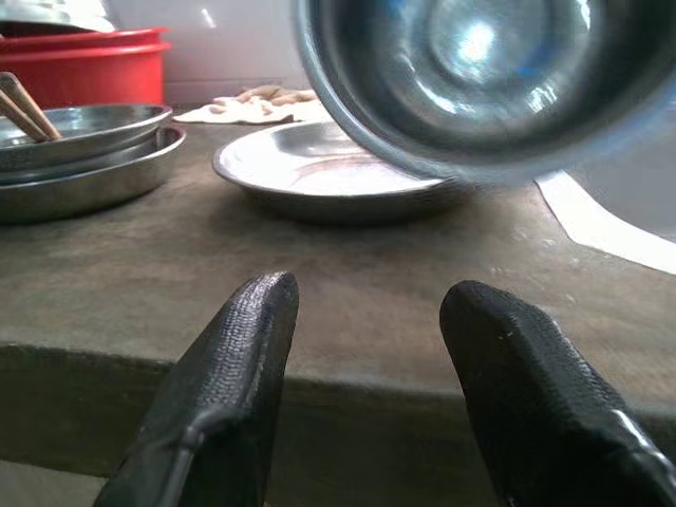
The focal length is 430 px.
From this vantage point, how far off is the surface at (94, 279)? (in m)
Roughly 0.195 m from the viewpoint.

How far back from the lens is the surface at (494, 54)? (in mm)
Maybe 184 mm.

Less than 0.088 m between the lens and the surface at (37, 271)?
nope

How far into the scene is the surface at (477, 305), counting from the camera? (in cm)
Estimated at 8.6 cm.

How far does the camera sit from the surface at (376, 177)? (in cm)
The surface at (376, 177) sits about 30.1 cm away.

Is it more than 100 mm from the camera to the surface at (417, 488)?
yep

